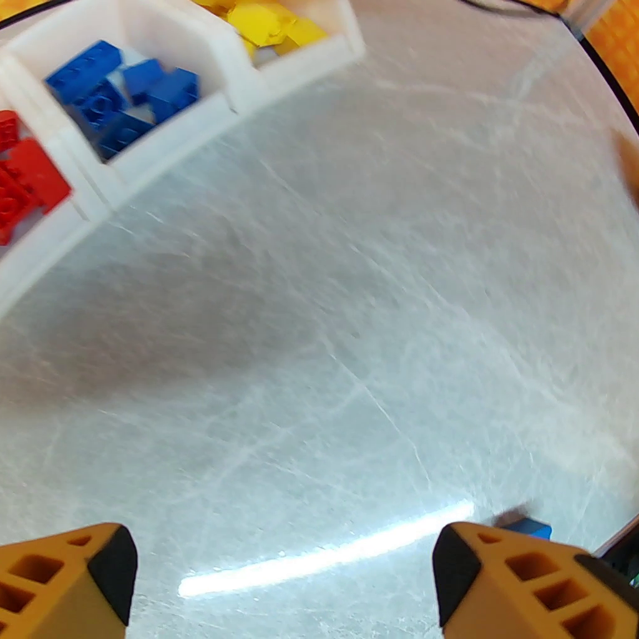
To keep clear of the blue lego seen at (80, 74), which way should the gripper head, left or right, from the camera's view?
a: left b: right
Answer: b
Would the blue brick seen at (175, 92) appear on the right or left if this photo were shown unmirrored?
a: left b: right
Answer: a
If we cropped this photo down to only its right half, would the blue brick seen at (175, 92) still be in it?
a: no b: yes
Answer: a
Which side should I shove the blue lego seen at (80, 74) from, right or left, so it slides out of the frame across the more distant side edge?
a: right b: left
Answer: b
